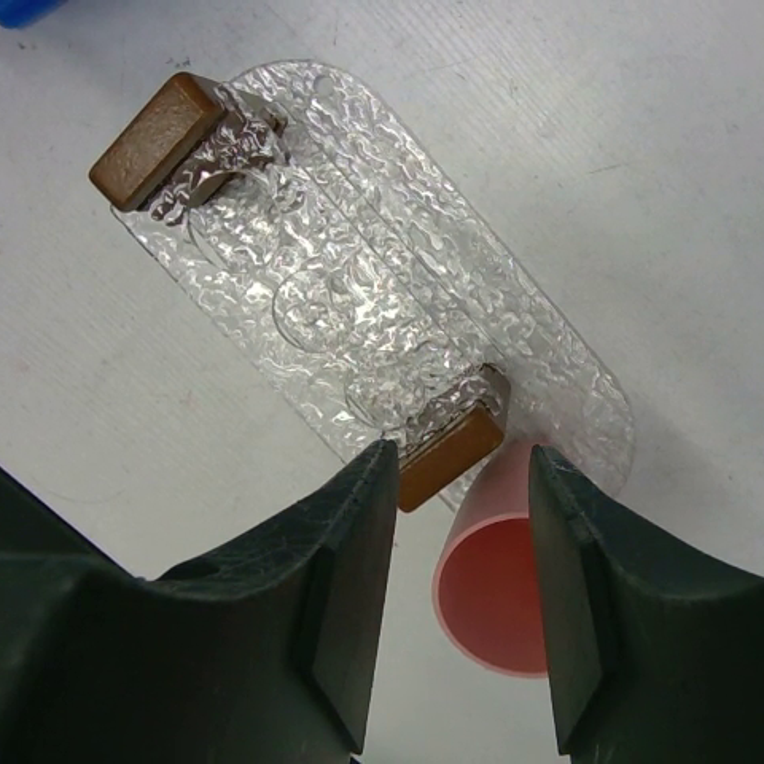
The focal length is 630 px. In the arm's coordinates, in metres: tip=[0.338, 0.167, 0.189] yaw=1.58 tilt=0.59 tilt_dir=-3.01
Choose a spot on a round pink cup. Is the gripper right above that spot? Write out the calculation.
Round pink cup: at (484, 576)
Where the gripper would land: (494, 314)
Offset right in the image ≈ -0.001 m
Offset up in the image ≈ -0.110 m
Image right, in the arm's axes = (cos(yaw), sin(yaw)) = (cos(1.58), sin(1.58)) = (-0.009, 1.000)
Image up, in the arm's axes = (-sin(yaw), cos(yaw)) = (-1.000, -0.009)
Move = offset right * image right + offset up * image up = -0.001 * (-0.009, 1.000) + (-0.110) * (-1.000, -0.009) = (0.110, 0.000) m
Target = tip + move = (0.338, 0.167) + (0.110, 0.000) = (0.448, 0.167) m
Length of the move = sqrt(0.110^2 + 0.000^2) = 0.110 m
Lined up (within 0.02 m)? 0.110 >= 0.02, so no
